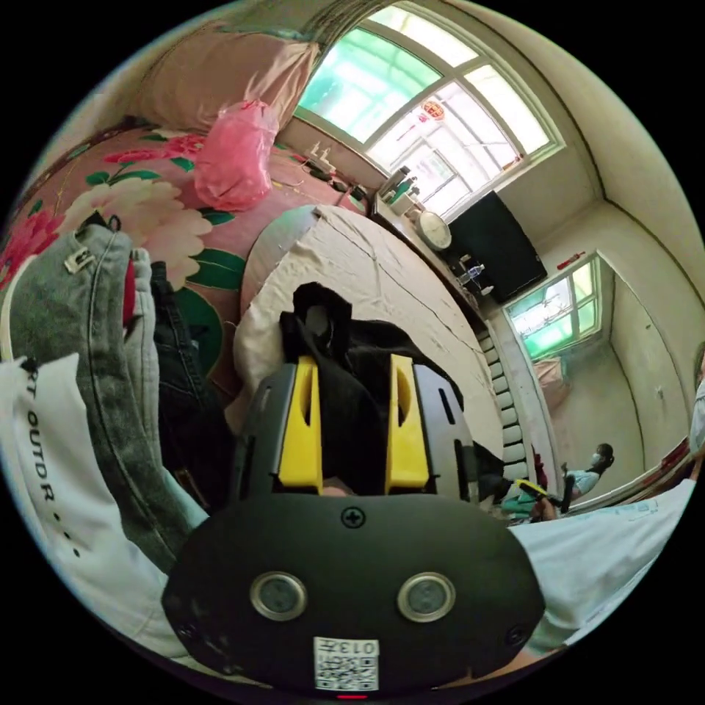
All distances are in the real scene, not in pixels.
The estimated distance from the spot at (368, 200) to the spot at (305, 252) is 1.51 m.
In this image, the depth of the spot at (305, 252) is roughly 0.52 m.
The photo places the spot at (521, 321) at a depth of 1.82 m.
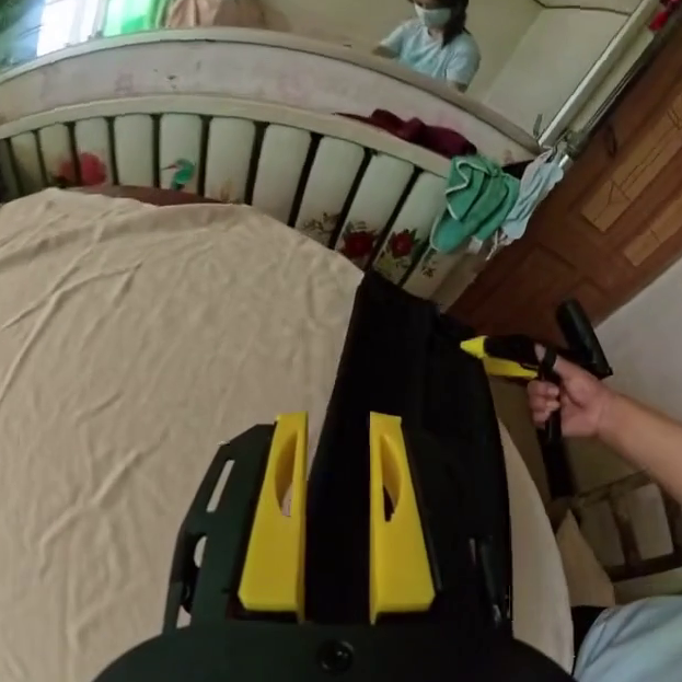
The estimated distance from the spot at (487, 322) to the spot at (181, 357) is 1.58 m.
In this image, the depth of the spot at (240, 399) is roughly 0.23 m.
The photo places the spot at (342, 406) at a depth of 0.24 m.
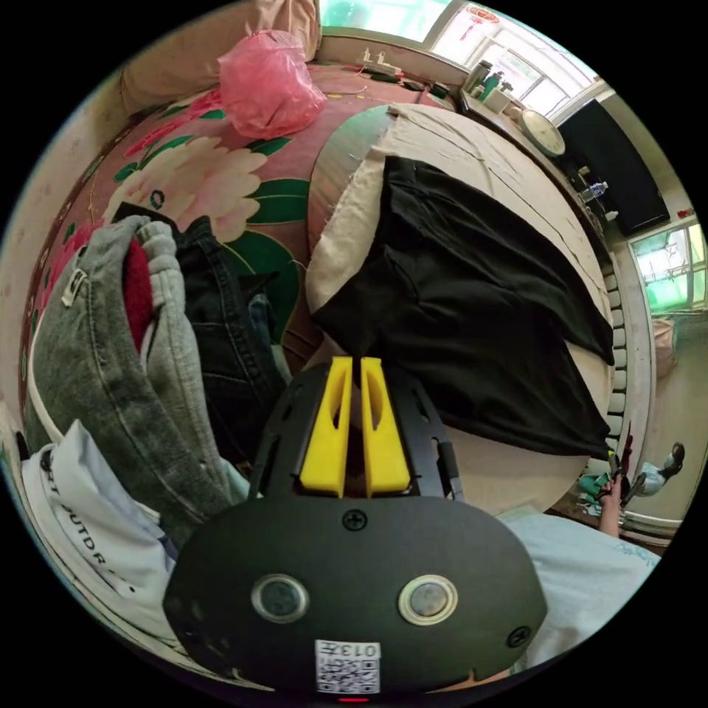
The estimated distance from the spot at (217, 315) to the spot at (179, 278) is 0.06 m.
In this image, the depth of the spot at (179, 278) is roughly 0.15 m.
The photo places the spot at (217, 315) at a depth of 0.18 m.
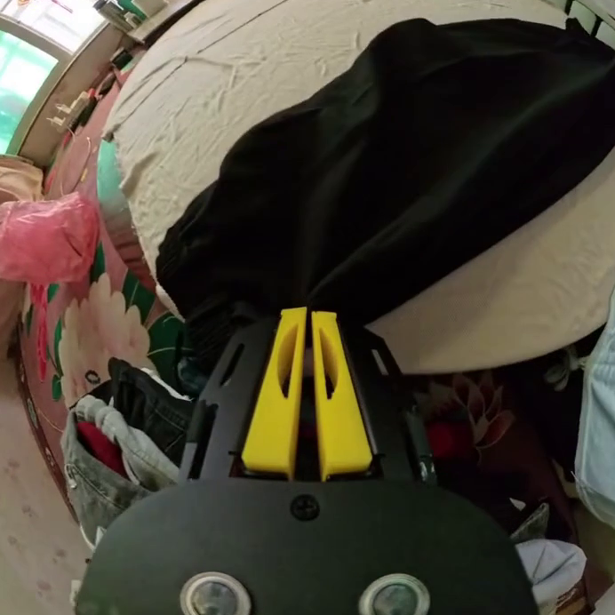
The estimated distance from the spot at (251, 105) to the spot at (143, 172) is 0.25 m.
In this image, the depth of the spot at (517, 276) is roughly 0.22 m.
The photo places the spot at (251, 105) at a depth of 0.32 m.
